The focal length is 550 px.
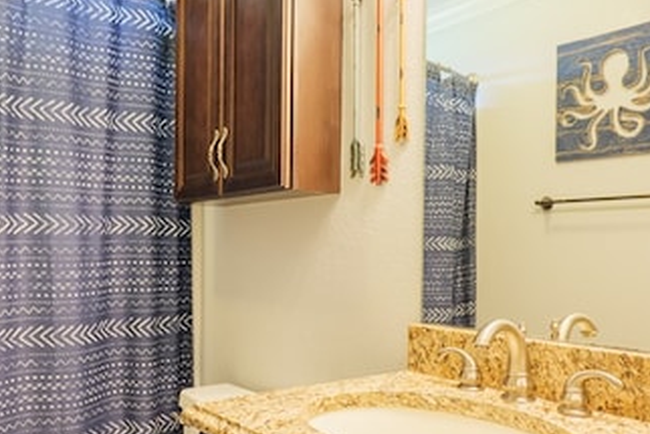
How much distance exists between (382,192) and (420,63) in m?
0.32

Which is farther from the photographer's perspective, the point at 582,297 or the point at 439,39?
the point at 439,39

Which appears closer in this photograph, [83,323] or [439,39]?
[439,39]

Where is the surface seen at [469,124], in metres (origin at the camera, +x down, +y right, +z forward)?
(-0.20, 0.32, 1.30)

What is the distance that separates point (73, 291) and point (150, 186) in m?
0.44

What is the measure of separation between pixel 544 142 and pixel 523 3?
0.94 feet

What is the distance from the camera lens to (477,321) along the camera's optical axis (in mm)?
1217

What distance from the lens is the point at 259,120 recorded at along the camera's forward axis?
1423 millimetres

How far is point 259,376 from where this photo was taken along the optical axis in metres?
1.77

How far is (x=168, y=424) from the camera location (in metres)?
1.87

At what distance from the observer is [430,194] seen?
1.34 meters

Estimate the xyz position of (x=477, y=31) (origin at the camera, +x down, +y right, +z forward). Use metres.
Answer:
(-0.40, 0.33, 1.28)

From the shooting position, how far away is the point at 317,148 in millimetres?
1441

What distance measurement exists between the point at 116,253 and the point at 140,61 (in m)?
0.66

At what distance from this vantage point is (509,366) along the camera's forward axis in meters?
1.08

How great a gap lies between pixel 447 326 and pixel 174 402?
3.62 feet

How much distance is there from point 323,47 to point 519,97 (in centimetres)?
51

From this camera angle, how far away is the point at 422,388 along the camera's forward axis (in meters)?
1.12

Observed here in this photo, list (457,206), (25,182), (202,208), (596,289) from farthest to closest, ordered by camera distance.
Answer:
(202,208) > (25,182) > (457,206) > (596,289)

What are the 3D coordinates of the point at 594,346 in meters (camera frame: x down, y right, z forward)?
(0.24, 0.49, 1.05)

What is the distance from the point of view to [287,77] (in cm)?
137

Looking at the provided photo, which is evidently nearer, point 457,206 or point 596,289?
point 596,289

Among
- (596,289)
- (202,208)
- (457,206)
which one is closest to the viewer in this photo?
(596,289)
